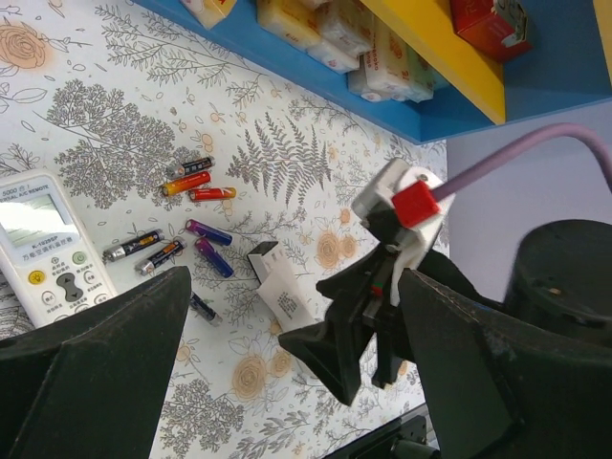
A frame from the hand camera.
From the camera, the surface at (207, 382) is more distant than the surface at (398, 193) by 135 mm.
Along the viewing axis, the surface at (331, 84) lies beyond the surface at (430, 58) by 83 mm.
The Euclidean distance from the surface at (65, 71) to the surface at (398, 193) measures 238 mm.
In camera coordinates, the surface at (65, 71) has a depth of 254 mm.
